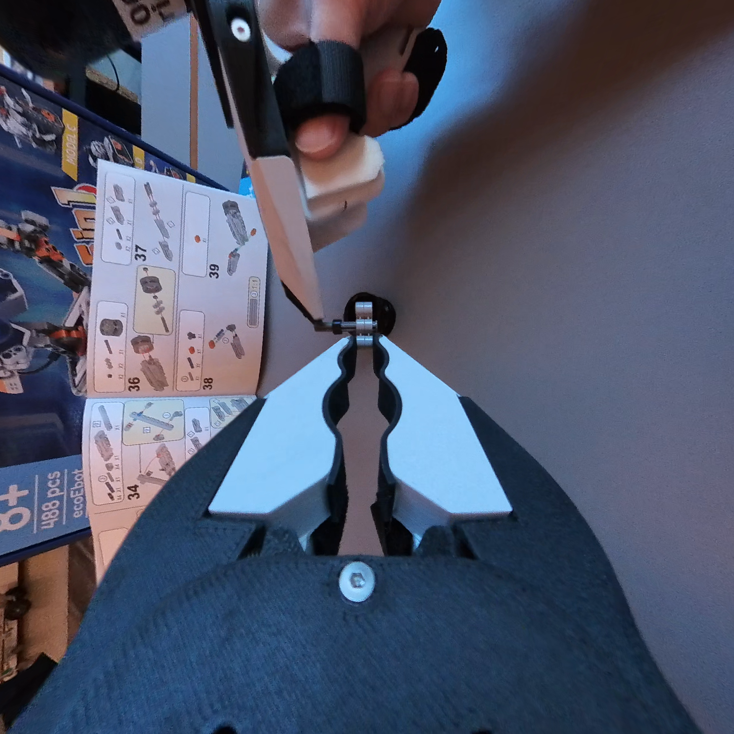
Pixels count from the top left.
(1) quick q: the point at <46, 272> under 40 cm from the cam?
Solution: yes
